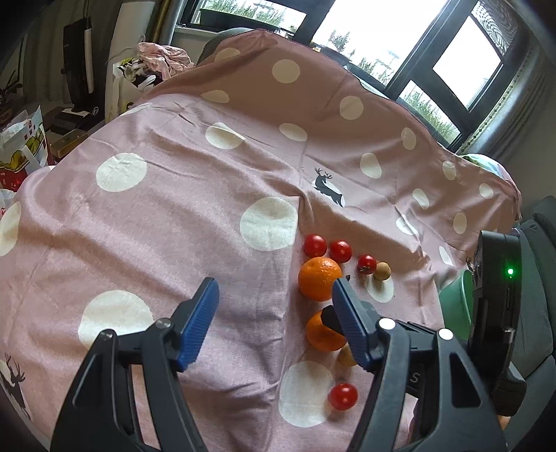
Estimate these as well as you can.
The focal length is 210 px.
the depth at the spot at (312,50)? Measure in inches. 15.9 inches.
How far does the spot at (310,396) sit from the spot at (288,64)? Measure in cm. 62.0 centimetres.
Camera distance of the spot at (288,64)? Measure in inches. 16.3 inches.
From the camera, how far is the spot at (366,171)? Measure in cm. 45.1 centimetres.
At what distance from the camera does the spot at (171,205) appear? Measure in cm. 20.9 centimetres.
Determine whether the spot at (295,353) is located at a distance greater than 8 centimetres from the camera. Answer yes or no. Yes.
